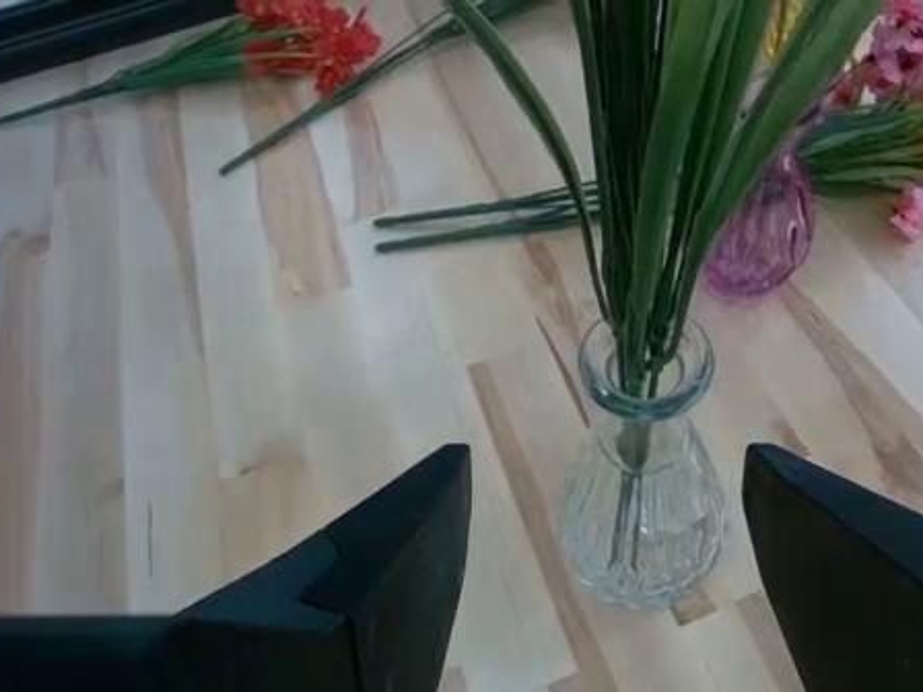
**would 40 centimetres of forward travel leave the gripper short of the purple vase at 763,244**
no

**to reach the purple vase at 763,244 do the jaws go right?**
yes

